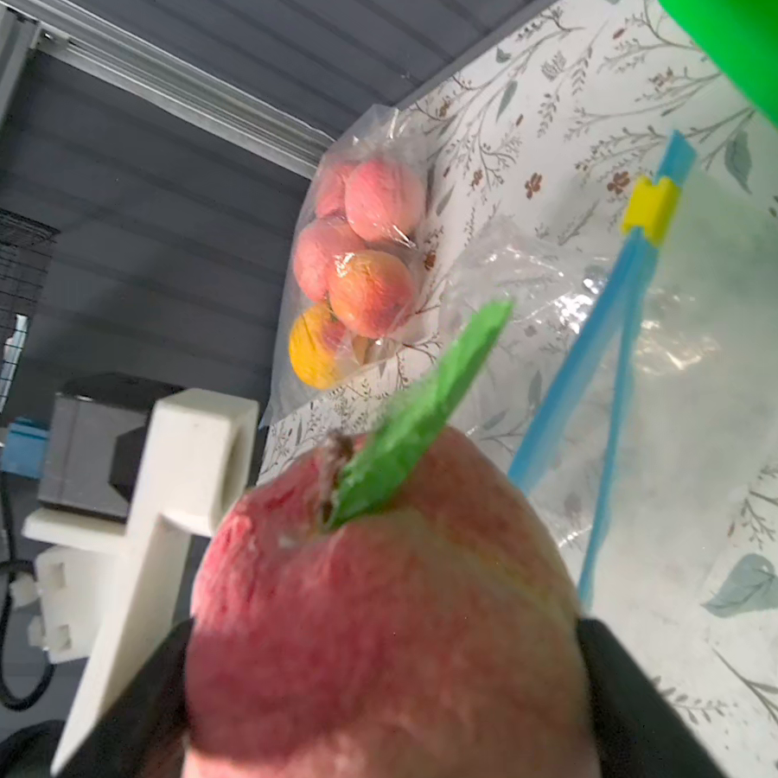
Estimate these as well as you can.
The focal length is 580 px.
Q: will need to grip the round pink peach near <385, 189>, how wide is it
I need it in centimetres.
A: Somewhere near 6.7 centimetres.
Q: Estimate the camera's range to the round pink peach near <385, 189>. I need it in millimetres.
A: 477 millimetres from the camera.
